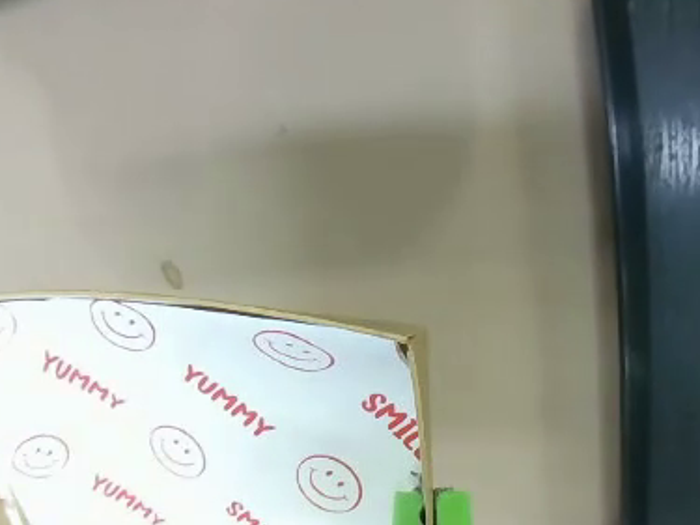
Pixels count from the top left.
The distance between the lens and pixel (363,185) is 31.2 cm.
The distance between the lens and the empty paper-lined box @ (185,454) is 14.5 cm.
The distance between the lens and pixel (385,290) is 32.4 cm.
The distance between the lens and pixel (178,116) is 32.4 cm.
The distance between the lens and pixel (99,340) is 14.0 cm.
The distance between the lens and pixel (172,12) is 31.1 cm.
